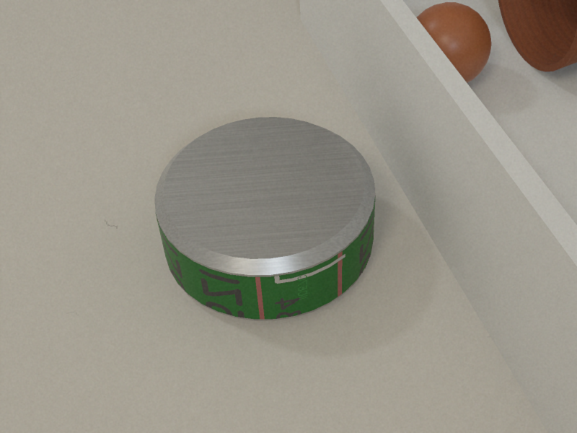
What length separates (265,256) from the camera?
29.5 centimetres

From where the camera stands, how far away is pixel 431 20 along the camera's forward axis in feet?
1.25

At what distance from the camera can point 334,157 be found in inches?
12.92

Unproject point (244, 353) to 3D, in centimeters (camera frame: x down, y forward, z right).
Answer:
(5.0, 30.9, -1.6)

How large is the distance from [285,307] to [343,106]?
131mm

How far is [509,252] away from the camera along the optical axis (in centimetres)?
27.5

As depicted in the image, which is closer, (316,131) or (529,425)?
(529,425)

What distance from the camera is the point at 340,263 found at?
306 millimetres

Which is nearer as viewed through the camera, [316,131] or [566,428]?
[566,428]

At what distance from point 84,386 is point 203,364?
1.71 inches

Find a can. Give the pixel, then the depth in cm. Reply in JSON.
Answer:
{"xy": [266, 218], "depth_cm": 30.8}

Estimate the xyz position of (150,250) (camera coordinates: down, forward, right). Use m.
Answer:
(0.014, 0.346, -0.057)

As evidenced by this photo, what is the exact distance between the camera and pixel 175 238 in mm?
306

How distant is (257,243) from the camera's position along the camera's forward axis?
299 mm

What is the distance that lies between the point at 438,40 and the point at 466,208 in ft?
0.36

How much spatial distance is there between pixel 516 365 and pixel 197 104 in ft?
0.66

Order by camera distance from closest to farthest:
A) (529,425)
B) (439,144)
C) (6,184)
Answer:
1. (529,425)
2. (439,144)
3. (6,184)

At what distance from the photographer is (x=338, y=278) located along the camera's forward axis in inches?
12.27
